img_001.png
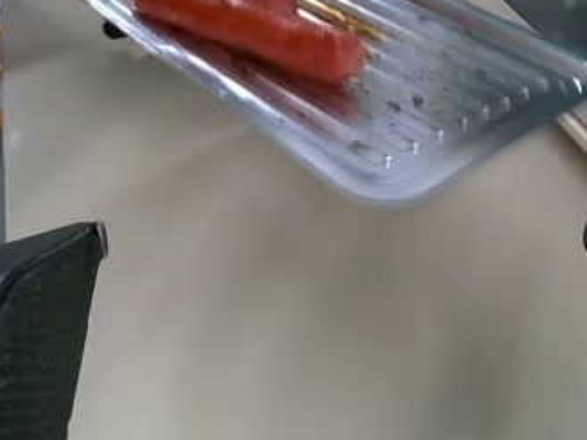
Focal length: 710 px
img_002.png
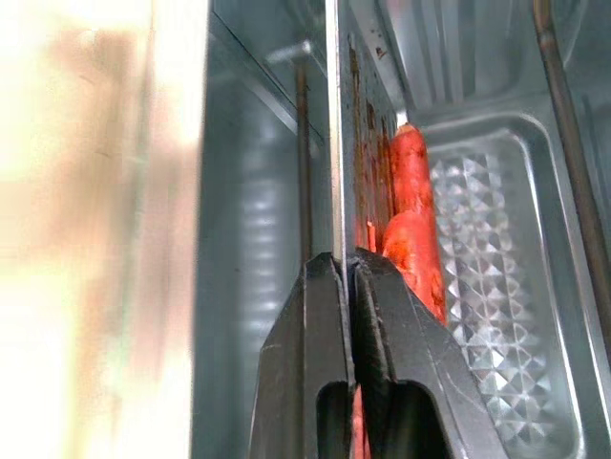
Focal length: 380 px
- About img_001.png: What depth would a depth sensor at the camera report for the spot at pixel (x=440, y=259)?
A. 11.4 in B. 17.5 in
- A. 11.4 in
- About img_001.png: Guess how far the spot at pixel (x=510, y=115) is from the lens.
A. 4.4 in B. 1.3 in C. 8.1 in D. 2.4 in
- C. 8.1 in
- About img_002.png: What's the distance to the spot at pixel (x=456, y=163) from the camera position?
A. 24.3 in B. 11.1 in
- B. 11.1 in
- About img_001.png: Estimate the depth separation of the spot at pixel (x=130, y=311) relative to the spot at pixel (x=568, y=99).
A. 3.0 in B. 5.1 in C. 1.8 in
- C. 1.8 in
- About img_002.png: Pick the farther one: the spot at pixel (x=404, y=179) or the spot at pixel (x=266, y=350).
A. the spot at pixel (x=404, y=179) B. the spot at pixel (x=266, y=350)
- A. the spot at pixel (x=404, y=179)
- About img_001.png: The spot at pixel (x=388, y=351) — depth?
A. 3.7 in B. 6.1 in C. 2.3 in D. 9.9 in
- D. 9.9 in
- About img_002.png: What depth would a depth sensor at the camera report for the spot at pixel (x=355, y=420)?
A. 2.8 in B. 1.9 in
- A. 2.8 in
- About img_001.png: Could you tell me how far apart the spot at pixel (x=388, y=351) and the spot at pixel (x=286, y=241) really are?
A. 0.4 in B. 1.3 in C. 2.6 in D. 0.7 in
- C. 2.6 in
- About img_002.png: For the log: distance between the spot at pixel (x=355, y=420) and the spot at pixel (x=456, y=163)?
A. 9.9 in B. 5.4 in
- A. 9.9 in
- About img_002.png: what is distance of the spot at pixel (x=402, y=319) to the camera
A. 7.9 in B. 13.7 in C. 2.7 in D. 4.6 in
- C. 2.7 in
